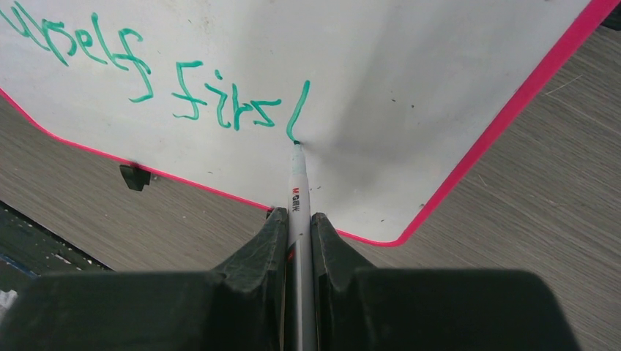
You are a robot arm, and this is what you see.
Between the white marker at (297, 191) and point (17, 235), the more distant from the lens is point (17, 235).
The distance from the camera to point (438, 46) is 4.4 inches.
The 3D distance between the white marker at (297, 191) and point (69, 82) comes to 7.3 inches.
